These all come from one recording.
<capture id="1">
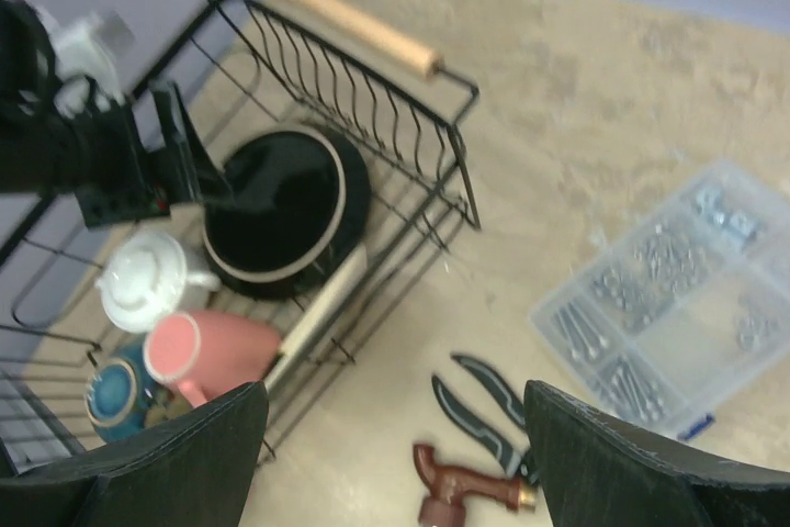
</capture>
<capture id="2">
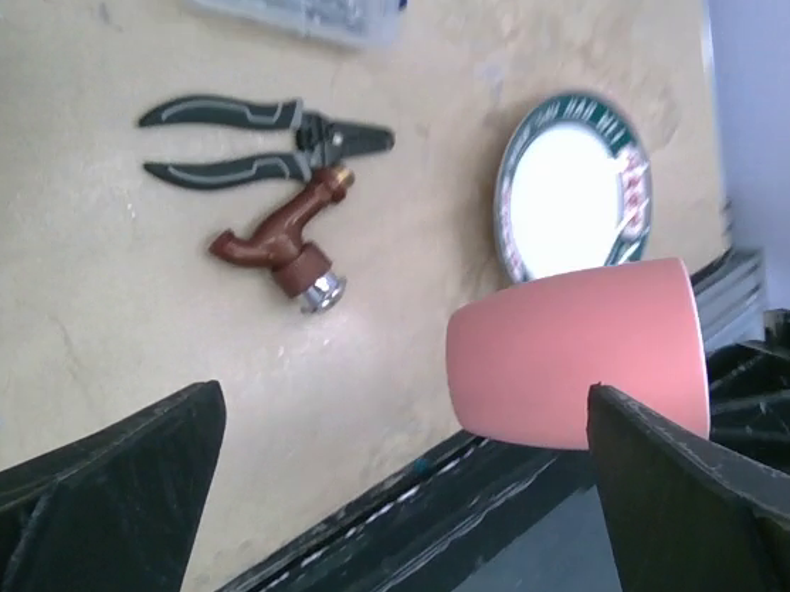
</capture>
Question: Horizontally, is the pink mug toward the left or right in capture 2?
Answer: Right

